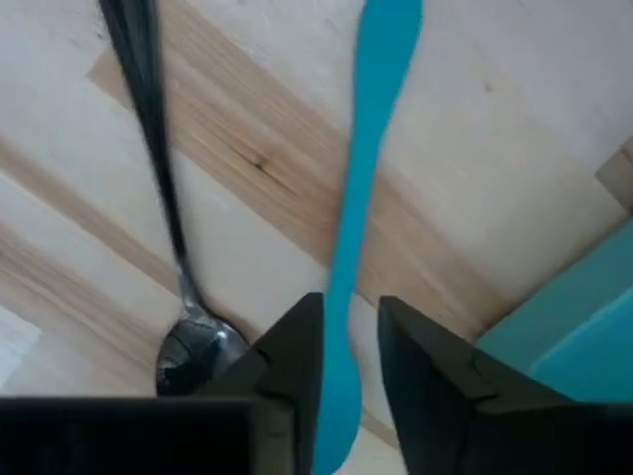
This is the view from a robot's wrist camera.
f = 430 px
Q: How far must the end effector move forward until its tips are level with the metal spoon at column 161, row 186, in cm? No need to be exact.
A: 5 cm
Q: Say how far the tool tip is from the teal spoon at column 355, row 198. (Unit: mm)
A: 54 mm
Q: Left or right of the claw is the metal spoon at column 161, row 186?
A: Left
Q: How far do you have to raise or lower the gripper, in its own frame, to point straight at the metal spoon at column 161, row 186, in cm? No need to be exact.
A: Up: 2 cm
